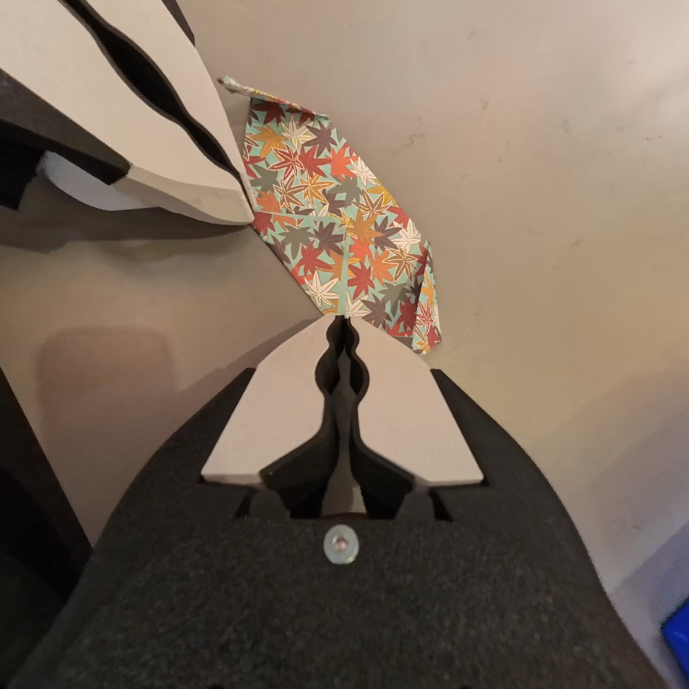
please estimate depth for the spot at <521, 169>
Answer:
It's about 17.3 centimeters away.
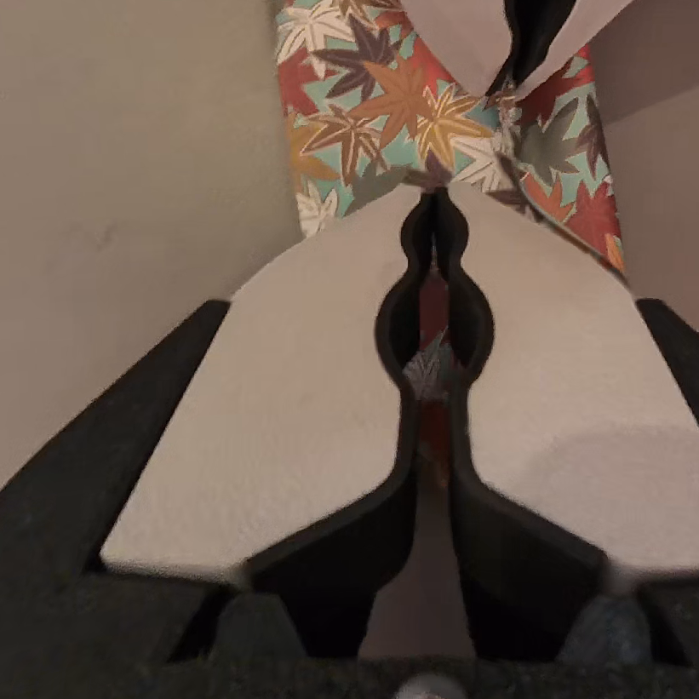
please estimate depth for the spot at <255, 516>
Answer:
It's about 7.3 centimeters away.
